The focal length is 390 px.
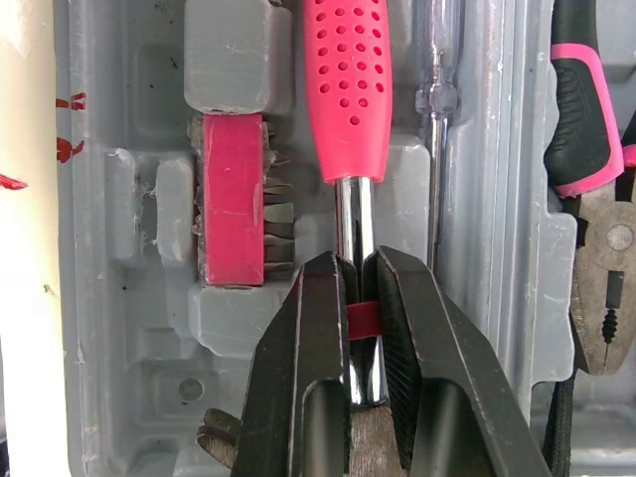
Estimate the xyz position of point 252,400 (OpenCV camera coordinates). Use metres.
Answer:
(-0.010, 0.024, 0.057)

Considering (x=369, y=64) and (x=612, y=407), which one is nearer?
(x=369, y=64)

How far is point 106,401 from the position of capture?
11.0cm

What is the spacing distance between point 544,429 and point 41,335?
0.163 m

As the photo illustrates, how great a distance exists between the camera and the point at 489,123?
109mm

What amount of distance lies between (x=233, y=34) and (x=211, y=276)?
0.064 meters

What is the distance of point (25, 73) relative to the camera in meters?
0.118

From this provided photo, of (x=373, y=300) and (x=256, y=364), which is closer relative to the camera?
(x=256, y=364)

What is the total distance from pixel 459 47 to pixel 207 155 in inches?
3.00

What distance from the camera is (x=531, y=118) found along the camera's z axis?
11.0 centimetres

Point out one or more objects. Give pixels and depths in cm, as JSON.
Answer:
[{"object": "pink-handled hammer", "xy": [348, 79], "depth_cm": 9.3}]

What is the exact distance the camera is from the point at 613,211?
0.380 feet

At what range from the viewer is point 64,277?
105mm

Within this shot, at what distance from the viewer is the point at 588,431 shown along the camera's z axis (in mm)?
127

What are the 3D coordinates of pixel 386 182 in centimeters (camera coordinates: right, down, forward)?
(1.9, -1.5, 11.0)

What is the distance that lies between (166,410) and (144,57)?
0.104 metres

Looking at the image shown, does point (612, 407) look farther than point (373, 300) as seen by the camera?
Yes

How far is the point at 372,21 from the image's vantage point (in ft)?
0.308
